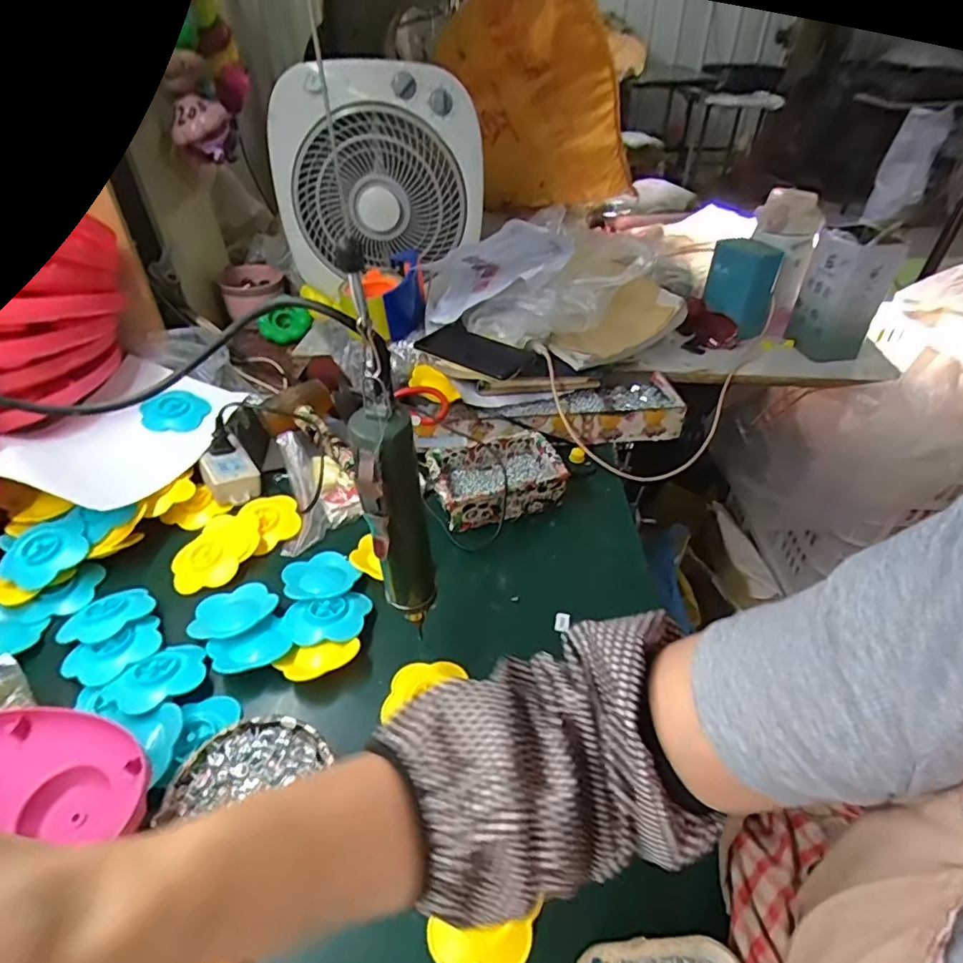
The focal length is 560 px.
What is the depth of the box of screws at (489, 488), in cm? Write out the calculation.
Endpoints: (434, 495), (565, 464)
Physical size ≈ 16.0 cm
Apparent size = sqrt((565 - 434)^2 + (495 - 464)^2) = 135 px
Depth = focal length * physical size / apparent size = 560 * 16.0 / 135 = 66.4 cm
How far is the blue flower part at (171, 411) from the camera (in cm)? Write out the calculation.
Endpoints: (139, 411), (211, 411)
Physical size ≈ 9.3 cm
Apparent size = 211 - 139 = 72 px
Depth = focal length * physical size / apparent size = 560 * 9.3 / 72 = 72.3 cm
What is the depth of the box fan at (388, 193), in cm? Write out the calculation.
Endpoints: (333, 59), (333, 298)
Physical size ≈ 38.1 cm
Apparent size = 298 - 59 = 239 px
Depth = focal length * physical size / apparent size = 560 * 38.1 / 239 = 89.3 cm
